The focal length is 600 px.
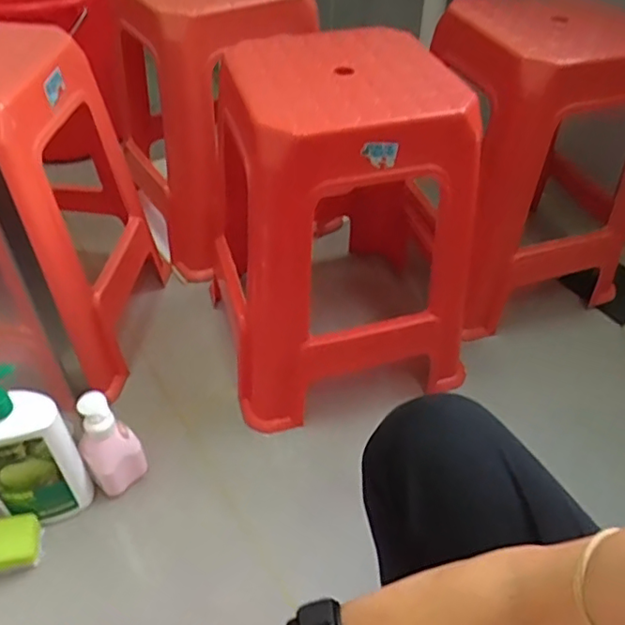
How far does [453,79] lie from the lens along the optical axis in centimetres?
68.8

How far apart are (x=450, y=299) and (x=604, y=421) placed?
46.6cm

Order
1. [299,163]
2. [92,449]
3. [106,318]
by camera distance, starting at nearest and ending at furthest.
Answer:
1. [299,163]
2. [92,449]
3. [106,318]

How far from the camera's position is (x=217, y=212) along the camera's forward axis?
101.7cm

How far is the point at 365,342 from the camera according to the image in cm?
80.2

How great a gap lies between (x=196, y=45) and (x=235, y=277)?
0.356 m

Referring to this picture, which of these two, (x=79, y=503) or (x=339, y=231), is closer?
(x=79, y=503)

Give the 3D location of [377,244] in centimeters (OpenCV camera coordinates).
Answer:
(12.8, -13.4, 117.3)

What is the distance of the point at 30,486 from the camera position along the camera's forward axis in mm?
710

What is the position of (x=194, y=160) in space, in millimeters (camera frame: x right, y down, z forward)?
(-193, -249, 981)

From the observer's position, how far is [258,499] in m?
0.819

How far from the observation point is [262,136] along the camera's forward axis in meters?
0.624

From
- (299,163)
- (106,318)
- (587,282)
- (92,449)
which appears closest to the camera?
(299,163)

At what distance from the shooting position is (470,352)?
1.032 metres

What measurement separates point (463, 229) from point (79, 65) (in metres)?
0.556

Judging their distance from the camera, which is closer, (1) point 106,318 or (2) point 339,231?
(1) point 106,318

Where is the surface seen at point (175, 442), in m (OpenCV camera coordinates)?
(-0.199, 0.189, 0.871)

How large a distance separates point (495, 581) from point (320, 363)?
501 millimetres

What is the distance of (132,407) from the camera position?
0.909 m

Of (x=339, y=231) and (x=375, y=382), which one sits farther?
(x=339, y=231)

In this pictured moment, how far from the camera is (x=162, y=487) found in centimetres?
83.2

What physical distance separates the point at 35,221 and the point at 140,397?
12.46 inches

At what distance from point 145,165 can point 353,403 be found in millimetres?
591
